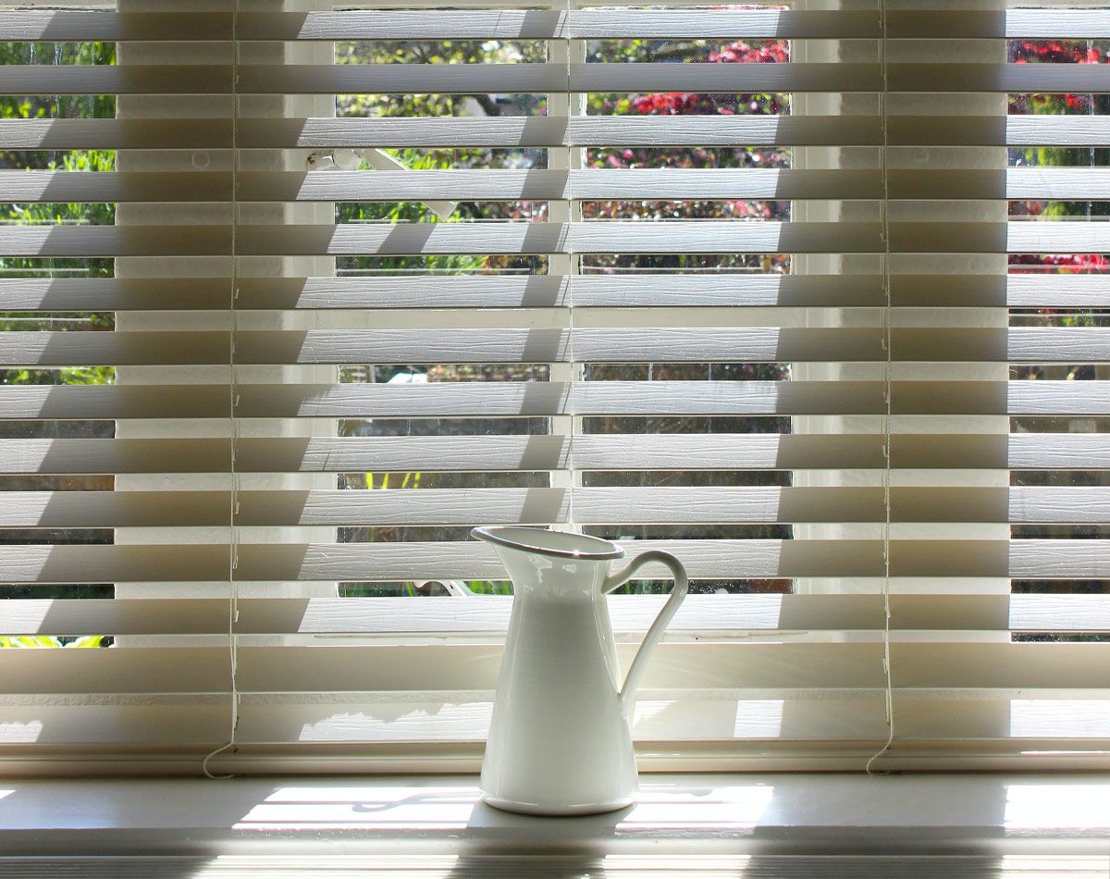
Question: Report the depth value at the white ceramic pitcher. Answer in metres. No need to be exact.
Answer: 1.5

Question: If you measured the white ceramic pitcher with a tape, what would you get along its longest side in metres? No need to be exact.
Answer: 0.3

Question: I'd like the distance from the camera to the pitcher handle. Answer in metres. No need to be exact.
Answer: 1.5

